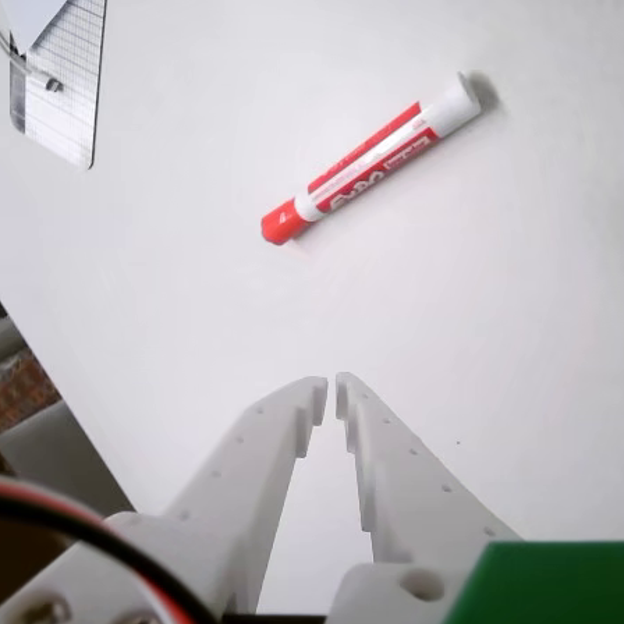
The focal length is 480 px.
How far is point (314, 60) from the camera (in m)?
0.215
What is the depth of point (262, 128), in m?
0.238
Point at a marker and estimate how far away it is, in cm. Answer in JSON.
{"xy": [419, 126], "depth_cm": 18.8}
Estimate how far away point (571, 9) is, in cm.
16.9
